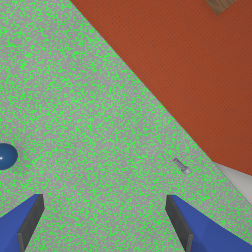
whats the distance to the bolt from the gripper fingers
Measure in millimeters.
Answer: About 224 mm.
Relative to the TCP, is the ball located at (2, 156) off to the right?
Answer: no
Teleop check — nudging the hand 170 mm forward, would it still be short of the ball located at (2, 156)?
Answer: no
